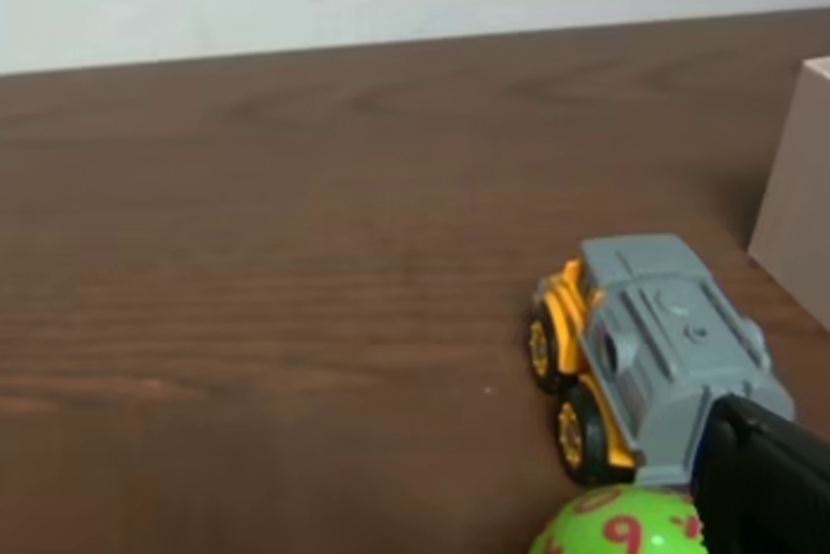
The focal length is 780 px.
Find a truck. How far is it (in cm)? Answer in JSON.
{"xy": [645, 345], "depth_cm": 23.9}
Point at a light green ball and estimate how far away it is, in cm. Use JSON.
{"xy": [619, 545], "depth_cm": 18.6}
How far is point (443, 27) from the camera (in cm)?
60.5
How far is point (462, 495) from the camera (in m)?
0.27
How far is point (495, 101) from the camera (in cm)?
52.1
